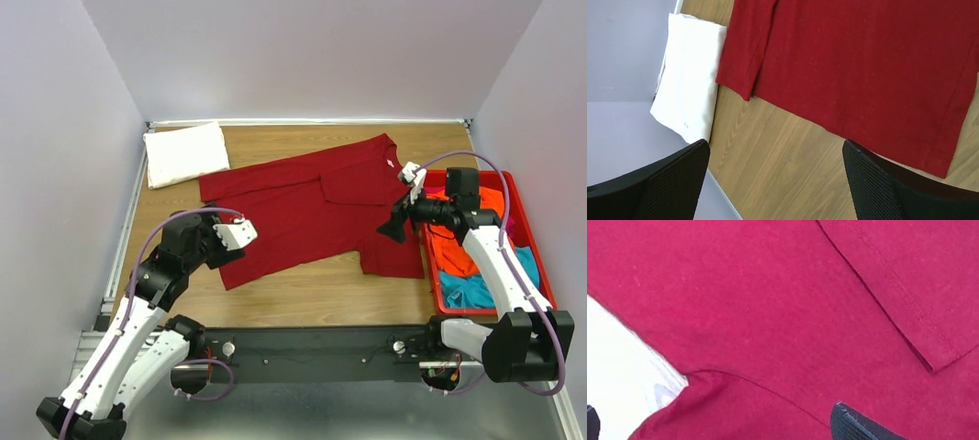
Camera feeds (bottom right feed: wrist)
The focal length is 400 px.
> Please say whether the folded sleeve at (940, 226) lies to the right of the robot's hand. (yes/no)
Yes.
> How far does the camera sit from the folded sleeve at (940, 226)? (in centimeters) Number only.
31
